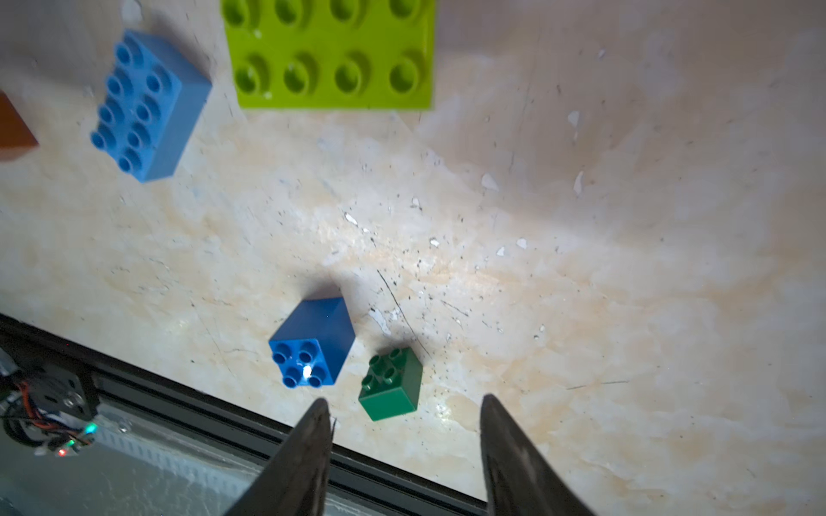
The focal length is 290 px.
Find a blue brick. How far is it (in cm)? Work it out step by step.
Position in the image: (156, 87)
Endpoints: (118, 167), (172, 46)
Size in pixels = √((172 − 118)² + (167 − 46)²) = 133 px
Physical size ≈ 6.5 cm
Distance = focal length × physical size / size in pixels = 290 × 6.5 / 133 = 14.2 cm
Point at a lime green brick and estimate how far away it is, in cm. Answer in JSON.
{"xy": [319, 54], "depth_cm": 8.5}
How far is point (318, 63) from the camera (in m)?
0.086
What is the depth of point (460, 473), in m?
0.232
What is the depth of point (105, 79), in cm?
16.3
